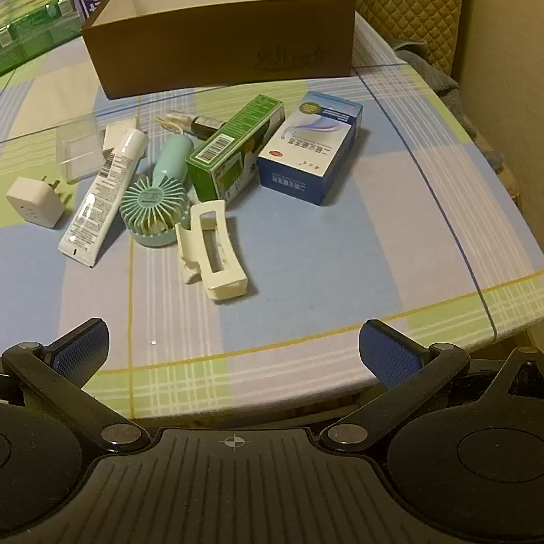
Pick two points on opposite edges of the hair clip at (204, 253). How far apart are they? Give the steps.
Real size ≈ 4.6 cm
Opposite edges: (178, 262), (233, 245)
Size in pixels = √((233 - 178)² + (262 - 245)²) = 58 px
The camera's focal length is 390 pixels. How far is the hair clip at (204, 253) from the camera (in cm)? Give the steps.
Depth = focal length · real size / size in pixels = 390 · 4.6 / 58 = 30.9 cm
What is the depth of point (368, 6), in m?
0.77
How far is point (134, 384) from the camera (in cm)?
27.7
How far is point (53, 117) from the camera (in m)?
0.51
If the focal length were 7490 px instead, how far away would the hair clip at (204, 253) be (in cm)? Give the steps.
Depth = focal length · real size / size in pixels = 7490 · 4.6 / 58 = 594.0 cm
